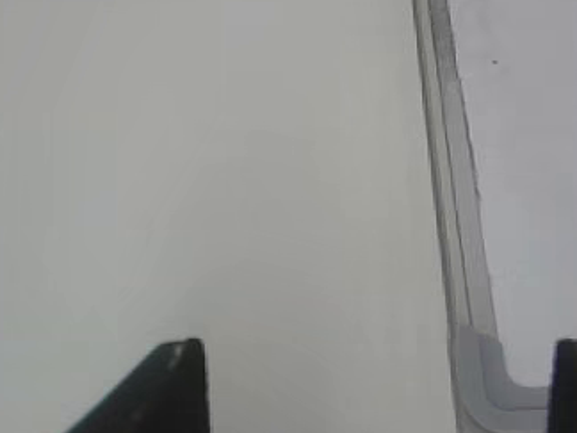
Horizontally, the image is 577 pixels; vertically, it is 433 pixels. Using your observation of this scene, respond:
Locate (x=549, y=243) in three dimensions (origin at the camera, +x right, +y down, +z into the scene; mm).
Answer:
(118, 12, 392)

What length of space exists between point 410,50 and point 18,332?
0.248 m

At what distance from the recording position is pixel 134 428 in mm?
95

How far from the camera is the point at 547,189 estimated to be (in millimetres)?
410

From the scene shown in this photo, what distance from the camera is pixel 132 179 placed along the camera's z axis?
448mm

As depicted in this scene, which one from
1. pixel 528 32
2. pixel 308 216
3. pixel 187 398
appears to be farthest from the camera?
pixel 528 32

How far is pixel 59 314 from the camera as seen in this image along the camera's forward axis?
0.405 metres

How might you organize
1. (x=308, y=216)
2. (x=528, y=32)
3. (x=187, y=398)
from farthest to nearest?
(x=528, y=32) → (x=308, y=216) → (x=187, y=398)

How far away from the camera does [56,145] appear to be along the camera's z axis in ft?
1.534

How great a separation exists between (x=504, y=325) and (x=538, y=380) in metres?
0.028

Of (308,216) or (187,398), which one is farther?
(308,216)

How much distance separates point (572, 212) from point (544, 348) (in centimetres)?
7.2

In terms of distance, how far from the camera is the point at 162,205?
1.430 ft

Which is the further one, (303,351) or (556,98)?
(556,98)

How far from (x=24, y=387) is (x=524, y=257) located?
0.224 meters

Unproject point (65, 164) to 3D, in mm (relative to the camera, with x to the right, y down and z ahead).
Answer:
(-114, -27, 459)

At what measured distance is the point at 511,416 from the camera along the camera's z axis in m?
0.347

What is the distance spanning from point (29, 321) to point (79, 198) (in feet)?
0.226

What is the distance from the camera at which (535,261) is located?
15.27 inches

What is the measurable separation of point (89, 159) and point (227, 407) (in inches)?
6.31

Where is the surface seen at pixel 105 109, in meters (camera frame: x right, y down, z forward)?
(-0.098, -0.058, 0.480)

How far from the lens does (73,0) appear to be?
0.537 meters
